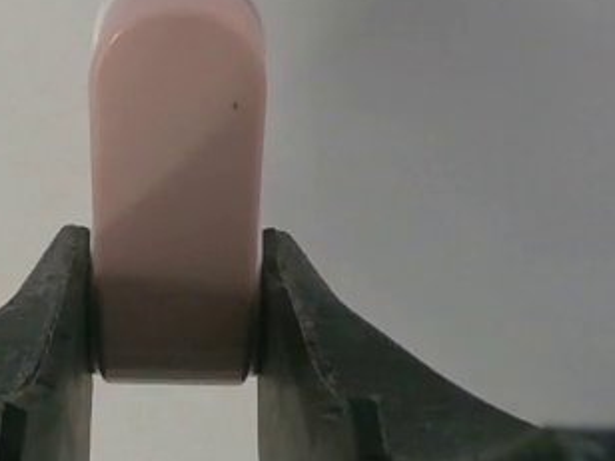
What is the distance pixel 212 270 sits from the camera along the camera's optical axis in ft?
0.374

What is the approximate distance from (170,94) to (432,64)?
11.5cm

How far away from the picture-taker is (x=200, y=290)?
11.5 centimetres

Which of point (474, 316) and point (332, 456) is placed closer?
point (332, 456)

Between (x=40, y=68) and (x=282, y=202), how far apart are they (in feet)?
0.213

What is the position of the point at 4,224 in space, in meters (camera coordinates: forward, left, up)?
(0.196, 0.072, 0.001)

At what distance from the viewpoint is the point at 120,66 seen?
100mm

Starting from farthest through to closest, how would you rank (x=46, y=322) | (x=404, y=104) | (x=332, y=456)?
(x=404, y=104), (x=46, y=322), (x=332, y=456)

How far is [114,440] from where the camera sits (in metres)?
0.206

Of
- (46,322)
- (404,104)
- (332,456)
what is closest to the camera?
(332,456)

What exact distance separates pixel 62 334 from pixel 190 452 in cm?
11.9

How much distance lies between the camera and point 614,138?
0.698ft

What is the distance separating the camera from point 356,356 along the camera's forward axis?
0.093 meters

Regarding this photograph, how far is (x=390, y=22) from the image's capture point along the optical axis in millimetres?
202

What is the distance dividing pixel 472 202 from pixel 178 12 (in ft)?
0.411

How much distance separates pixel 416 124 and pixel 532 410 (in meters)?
0.074

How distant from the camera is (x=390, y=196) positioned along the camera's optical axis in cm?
20.8

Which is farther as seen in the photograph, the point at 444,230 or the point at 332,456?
the point at 444,230

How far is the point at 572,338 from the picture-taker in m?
0.217

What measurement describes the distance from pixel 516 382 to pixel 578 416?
17mm

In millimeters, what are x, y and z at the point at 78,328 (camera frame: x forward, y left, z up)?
(96, 26, -11)

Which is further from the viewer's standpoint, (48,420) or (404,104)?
(404,104)

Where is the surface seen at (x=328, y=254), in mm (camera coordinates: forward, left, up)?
(207, -4, -5)
